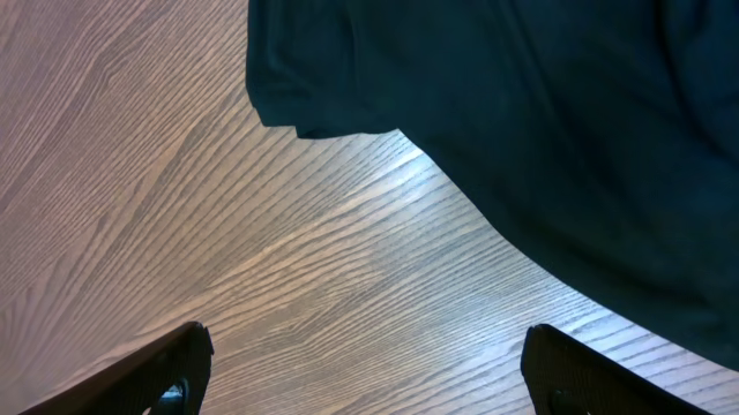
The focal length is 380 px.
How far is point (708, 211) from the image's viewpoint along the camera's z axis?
0.213 meters

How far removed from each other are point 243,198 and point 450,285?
7.36 inches

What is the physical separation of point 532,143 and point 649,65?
71 millimetres

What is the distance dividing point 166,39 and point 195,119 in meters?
0.065

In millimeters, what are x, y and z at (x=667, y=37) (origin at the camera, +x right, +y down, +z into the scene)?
(154, -86, 190)

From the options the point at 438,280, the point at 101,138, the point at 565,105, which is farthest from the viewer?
the point at 101,138

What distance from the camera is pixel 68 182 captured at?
0.382 metres

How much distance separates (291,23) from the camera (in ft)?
0.829

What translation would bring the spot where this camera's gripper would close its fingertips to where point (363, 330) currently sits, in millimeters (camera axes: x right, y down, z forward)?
(-2, 73, 230)

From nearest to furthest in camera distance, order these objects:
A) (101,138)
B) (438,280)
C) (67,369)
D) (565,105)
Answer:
(565,105) → (438,280) → (101,138) → (67,369)

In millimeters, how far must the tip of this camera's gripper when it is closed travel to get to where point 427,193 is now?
189

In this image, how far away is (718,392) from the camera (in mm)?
251

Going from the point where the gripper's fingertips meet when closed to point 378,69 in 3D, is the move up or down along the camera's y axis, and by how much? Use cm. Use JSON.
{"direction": "up", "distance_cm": 12.1}

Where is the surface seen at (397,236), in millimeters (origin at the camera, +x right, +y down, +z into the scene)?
(24, 24, 289)

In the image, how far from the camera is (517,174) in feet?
0.791

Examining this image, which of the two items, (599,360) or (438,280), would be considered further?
(438,280)

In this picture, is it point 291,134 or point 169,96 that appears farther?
point 169,96

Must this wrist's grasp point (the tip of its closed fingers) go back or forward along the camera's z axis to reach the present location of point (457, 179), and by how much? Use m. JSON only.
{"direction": "forward", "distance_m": 0.155}

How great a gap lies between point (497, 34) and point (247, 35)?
6.74 inches

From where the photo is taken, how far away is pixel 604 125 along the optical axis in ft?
0.722

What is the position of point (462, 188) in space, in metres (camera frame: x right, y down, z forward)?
(0.064, -0.012, 0.251)

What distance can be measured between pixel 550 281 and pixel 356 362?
0.590 feet

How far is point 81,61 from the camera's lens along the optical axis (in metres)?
0.332

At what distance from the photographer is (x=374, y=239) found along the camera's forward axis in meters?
0.296

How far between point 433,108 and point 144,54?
0.811 feet

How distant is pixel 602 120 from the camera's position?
0.220m
